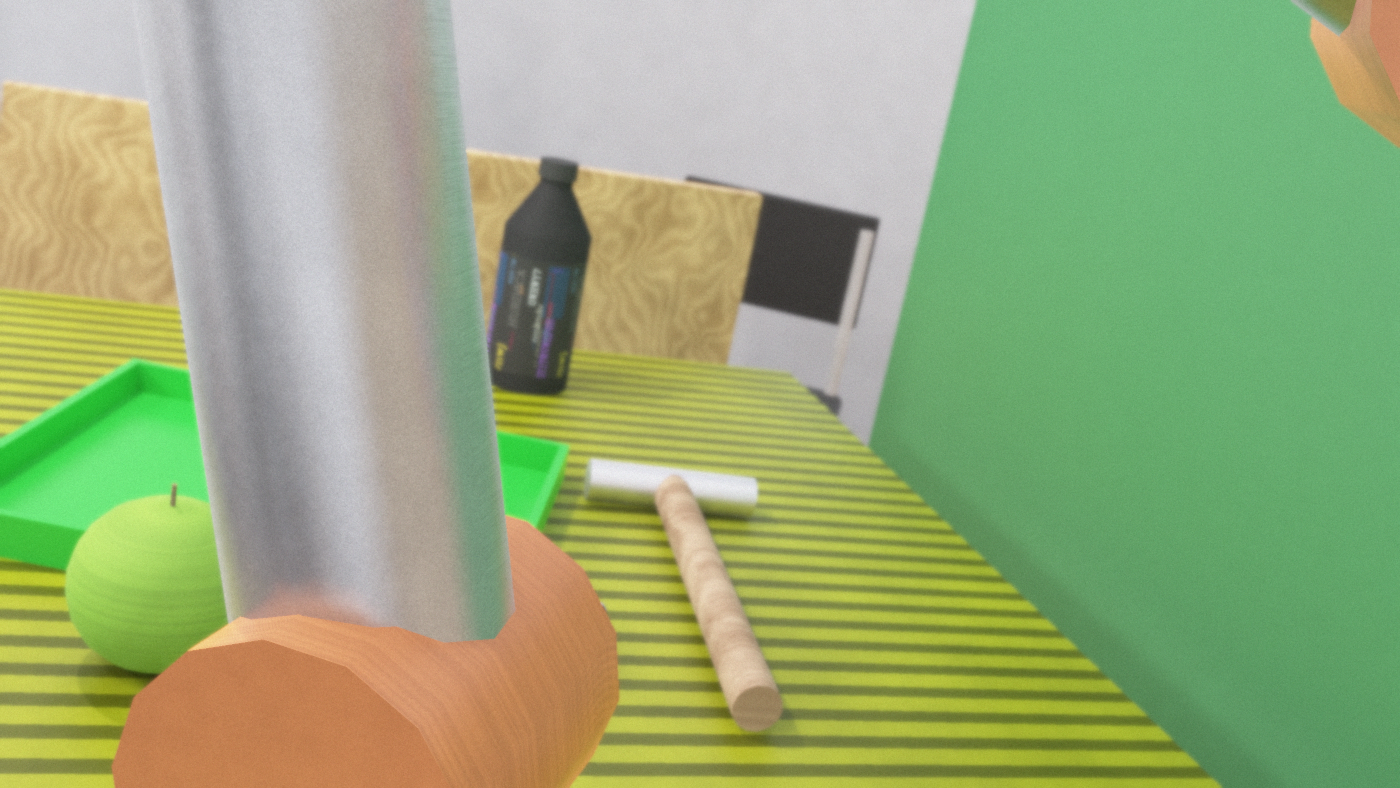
Query: Estimate how far from the lens the bottle at pixel column 539, row 285 is. In m, please. Number only.
Result: 1.06
Query: Say the depth of the hammer at pixel column 702, row 569. In m, please. Number only.
Result: 0.78
Query: Distance of pixel column 254, row 655 from the lens in m? Number only.
Result: 0.30
Query: Depth of pixel column 290, row 678 from the viewer in m? Number only.
Result: 0.30
